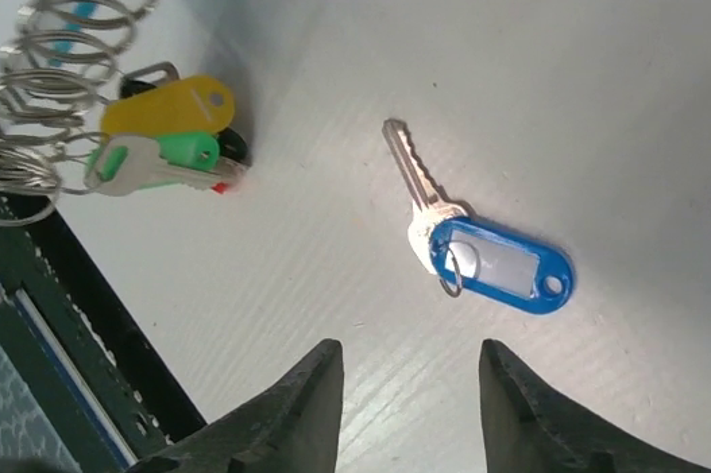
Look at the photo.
Question: Because of the yellow tag at (186, 107), which side of the frame is the risky lane, left or right? Format: JSON
Answer: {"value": "left"}

Question: If a grasp were aimed at the exact centre of this view, on which side of the gripper would the key at (139, 162) be, left or right? Format: JSON
Answer: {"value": "left"}

